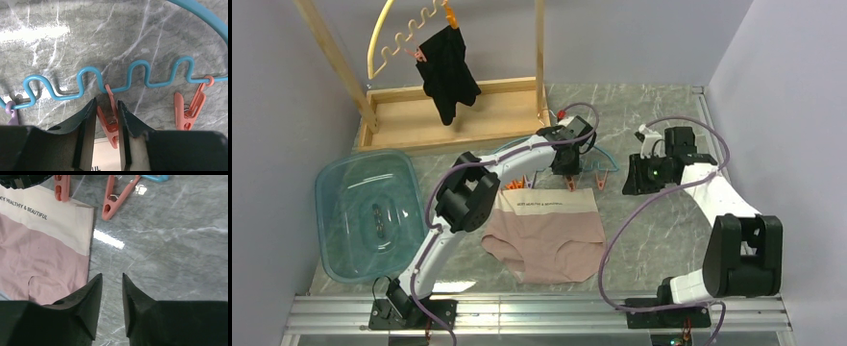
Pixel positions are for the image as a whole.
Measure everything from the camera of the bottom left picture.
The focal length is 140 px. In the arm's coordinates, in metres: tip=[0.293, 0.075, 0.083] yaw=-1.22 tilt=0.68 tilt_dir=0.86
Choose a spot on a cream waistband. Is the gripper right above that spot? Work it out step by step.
Cream waistband: at (45, 224)
Spot straight below the gripper: (131, 258)
Offset right in the picture ≈ -0.159 m
Offset up in the picture ≈ 0.050 m
Picture right, in the arm's axes = (cos(yaw), sin(yaw)) = (cos(-1.22), sin(-1.22)) = (0.344, -0.939)
Picture up, in the arm's axes = (-sin(yaw), cos(yaw)) = (0.939, 0.344)
Move = offset right × picture right + offset up × picture up = -0.159 × (0.344, -0.939) + 0.050 × (0.939, 0.344) = (-0.008, 0.167) m
Target = tip + move = (0.293, 0.075) + (-0.008, 0.167) = (0.285, 0.242) m
Length of the move = √((-0.008)² + 0.167²) = 0.167 m
Lined up (within 0.02 m)? 0.167 ≥ 0.02, so no
